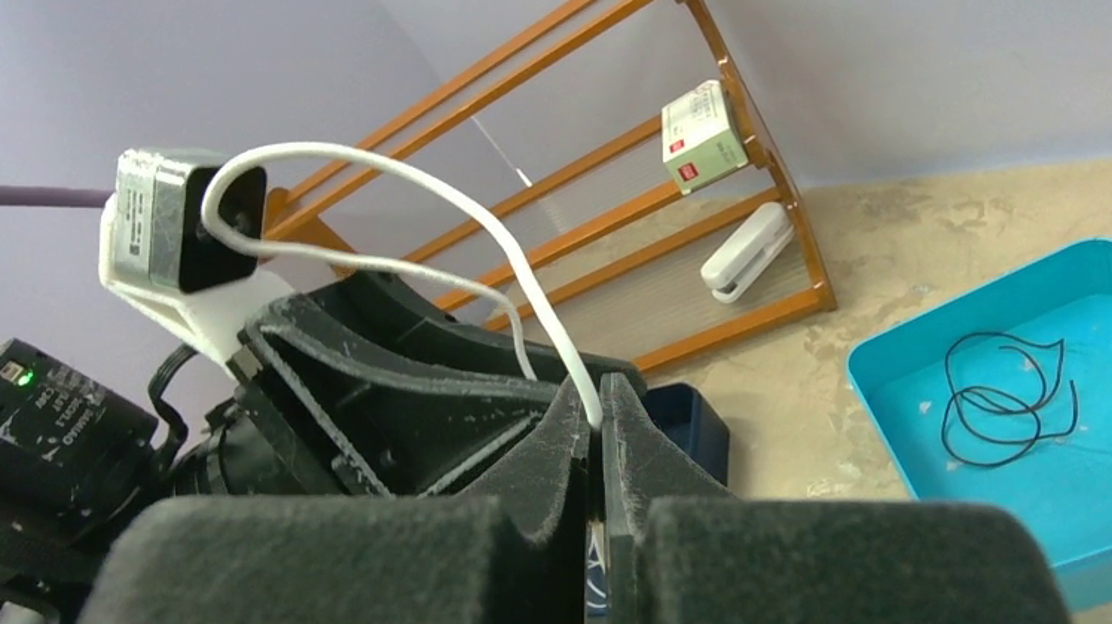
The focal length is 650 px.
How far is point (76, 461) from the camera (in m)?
0.21
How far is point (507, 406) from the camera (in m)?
0.20
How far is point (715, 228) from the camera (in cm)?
69.7
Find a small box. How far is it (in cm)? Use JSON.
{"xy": [703, 152], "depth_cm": 48.1}
